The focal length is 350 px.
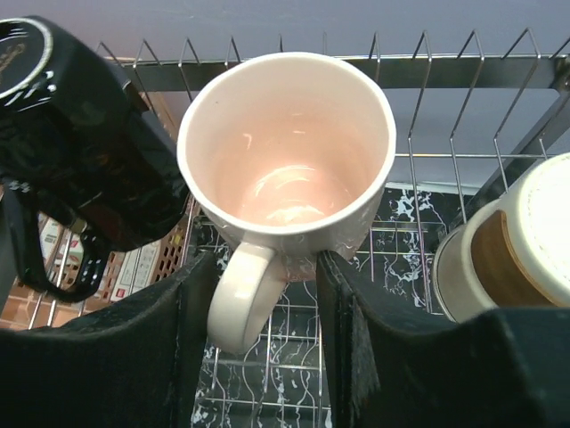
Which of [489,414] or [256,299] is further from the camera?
[256,299]

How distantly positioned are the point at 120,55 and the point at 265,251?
17.72 inches

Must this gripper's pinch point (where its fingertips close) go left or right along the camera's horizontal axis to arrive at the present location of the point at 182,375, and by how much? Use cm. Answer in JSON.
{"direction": "left", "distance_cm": 1.9}

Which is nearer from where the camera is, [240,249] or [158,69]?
[240,249]

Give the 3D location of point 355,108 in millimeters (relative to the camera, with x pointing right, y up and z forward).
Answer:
(29, 45, 145)

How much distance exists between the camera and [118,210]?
0.623ft

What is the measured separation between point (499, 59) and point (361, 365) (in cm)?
23.8

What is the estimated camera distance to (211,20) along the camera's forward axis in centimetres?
39.4

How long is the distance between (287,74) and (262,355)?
44.4 centimetres

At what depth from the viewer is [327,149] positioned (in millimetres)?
175

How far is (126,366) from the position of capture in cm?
6.0

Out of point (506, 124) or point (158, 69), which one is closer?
point (158, 69)

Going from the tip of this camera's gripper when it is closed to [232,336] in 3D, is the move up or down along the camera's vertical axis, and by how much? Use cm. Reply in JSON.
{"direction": "down", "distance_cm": 2.3}

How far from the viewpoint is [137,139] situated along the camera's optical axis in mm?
175

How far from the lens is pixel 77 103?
5.55 inches

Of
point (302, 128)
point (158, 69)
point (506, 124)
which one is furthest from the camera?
point (506, 124)

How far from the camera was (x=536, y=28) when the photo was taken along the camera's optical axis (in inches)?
13.87

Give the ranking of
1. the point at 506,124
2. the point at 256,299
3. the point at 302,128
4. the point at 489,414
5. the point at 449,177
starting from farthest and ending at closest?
the point at 449,177
the point at 506,124
the point at 302,128
the point at 256,299
the point at 489,414

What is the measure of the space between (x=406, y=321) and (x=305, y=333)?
466 millimetres

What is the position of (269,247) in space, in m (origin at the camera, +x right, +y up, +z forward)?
(-0.006, -0.011, 0.127)

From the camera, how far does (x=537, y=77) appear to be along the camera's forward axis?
0.769 ft

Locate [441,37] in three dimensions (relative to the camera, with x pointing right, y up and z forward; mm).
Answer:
(167, 194, 373)

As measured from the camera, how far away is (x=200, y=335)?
0.378ft

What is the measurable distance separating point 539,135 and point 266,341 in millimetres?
412

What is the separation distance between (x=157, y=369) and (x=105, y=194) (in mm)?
130

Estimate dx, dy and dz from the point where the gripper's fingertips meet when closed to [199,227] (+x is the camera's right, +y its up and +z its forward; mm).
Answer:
(-136, -1, 432)

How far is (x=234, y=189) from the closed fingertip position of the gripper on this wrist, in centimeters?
4.4
